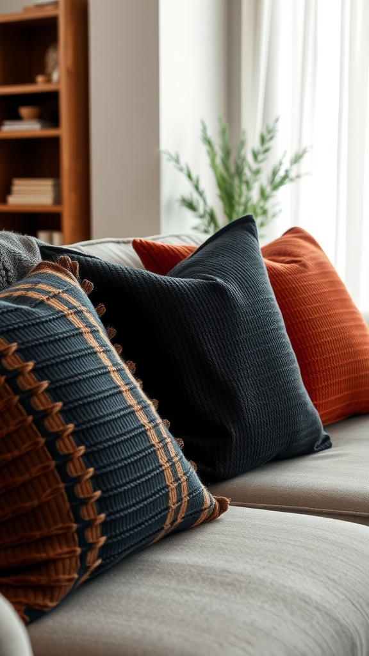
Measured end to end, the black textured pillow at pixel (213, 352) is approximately 1.9 ft.
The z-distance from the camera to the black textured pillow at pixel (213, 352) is 7.6 ft.
